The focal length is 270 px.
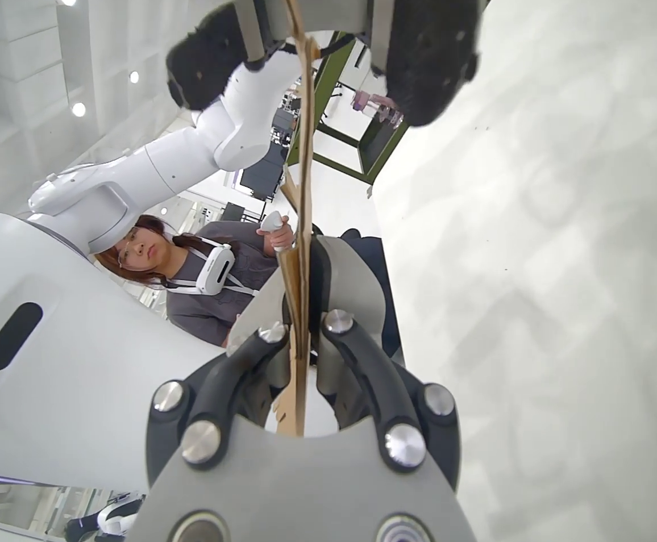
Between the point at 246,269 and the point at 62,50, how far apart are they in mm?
4907

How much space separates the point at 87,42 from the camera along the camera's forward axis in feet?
10.606

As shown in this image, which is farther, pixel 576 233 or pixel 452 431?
pixel 576 233

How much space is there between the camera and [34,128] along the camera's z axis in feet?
10.019

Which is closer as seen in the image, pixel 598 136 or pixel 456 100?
pixel 598 136

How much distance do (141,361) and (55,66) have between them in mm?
5196

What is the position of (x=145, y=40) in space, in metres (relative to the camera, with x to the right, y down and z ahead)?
(-3.250, -4.082, 4.133)

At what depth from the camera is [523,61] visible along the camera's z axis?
30.9cm

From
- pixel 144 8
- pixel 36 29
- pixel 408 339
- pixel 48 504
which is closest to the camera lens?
pixel 408 339

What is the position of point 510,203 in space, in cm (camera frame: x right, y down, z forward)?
(19.7, -7.4, 29.4)

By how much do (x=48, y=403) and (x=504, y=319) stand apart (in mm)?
460

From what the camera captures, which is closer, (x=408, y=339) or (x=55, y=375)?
(x=55, y=375)

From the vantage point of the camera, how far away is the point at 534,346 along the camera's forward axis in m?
0.238

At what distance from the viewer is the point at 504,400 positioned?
0.824ft

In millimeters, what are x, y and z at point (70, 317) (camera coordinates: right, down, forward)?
(-288, 53, 277)

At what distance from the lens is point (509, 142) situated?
1.016ft

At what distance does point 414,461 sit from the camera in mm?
57

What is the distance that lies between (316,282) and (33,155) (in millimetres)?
5365

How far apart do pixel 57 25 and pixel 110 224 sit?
4.974 m

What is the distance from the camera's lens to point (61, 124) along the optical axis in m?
3.396

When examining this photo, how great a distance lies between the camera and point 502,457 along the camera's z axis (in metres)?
0.238

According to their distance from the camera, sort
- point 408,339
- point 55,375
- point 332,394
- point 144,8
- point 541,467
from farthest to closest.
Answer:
point 144,8 > point 408,339 > point 55,375 > point 541,467 > point 332,394

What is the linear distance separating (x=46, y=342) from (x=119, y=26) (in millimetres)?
5939
